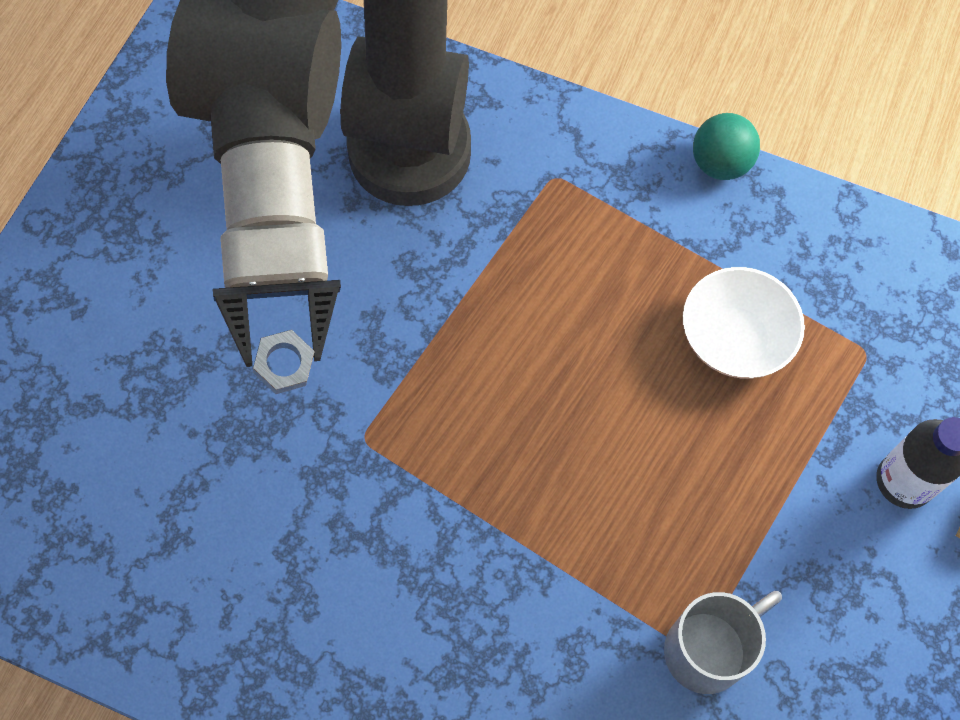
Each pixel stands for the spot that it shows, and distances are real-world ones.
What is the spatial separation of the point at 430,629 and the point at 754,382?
1.264 feet

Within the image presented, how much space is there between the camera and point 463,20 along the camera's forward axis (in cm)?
216.4

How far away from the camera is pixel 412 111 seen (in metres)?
1.147

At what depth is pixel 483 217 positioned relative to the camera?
49.52 inches

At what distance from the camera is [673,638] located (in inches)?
41.07

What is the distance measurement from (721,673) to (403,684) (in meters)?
0.275

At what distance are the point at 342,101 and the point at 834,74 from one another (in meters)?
1.246

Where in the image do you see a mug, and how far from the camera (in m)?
(717, 641), 1.092 m

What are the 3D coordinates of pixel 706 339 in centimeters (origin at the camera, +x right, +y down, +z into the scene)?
(21.8, -2.0, 120.4)

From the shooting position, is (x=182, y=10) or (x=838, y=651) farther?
(x=838, y=651)

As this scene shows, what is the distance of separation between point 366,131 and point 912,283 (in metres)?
0.555

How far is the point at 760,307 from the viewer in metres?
1.212

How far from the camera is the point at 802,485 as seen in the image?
3.781 feet

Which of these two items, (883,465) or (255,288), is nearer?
(255,288)

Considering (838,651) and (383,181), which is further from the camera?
(383,181)

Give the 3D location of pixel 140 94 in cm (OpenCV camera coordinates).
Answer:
(-35.6, -27.8, 131.0)

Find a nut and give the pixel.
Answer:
(283,342)

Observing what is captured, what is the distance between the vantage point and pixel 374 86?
1.144m

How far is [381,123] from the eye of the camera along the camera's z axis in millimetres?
1159
